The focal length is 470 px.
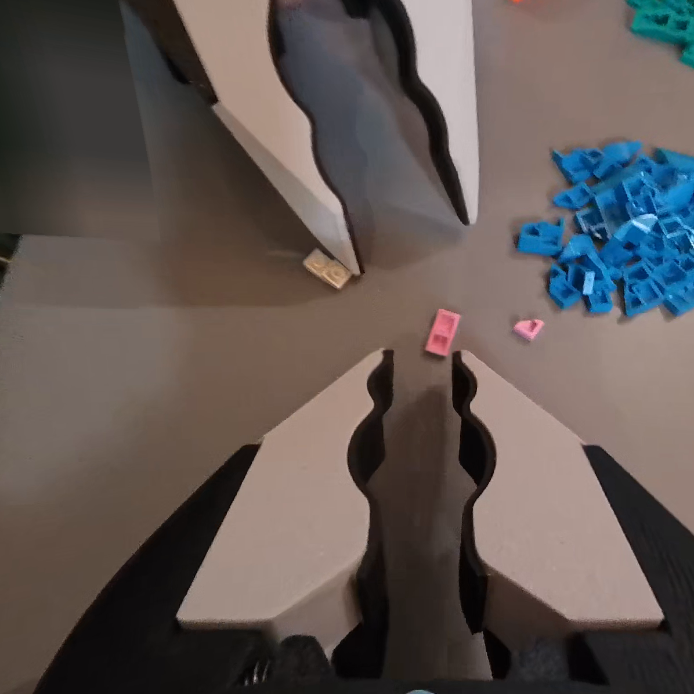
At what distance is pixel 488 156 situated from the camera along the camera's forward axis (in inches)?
7.57

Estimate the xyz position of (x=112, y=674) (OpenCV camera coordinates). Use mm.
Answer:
(-28, 41, 60)

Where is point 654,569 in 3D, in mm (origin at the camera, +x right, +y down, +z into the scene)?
(46, 33, 60)

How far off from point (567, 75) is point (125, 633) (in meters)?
0.24

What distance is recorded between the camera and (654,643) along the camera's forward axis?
51 millimetres

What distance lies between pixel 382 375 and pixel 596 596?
0.244 ft

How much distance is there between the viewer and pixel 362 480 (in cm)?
10.3

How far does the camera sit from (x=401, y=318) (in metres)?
0.17

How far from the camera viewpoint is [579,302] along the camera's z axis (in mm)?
163

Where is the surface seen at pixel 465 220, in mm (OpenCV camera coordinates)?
(45, -45, 172)

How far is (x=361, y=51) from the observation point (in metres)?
0.22

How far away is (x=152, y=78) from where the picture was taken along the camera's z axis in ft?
0.75

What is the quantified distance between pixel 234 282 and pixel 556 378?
0.12 m

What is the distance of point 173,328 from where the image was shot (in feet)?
0.59

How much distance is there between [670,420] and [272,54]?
0.17 meters

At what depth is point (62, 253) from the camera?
198 mm
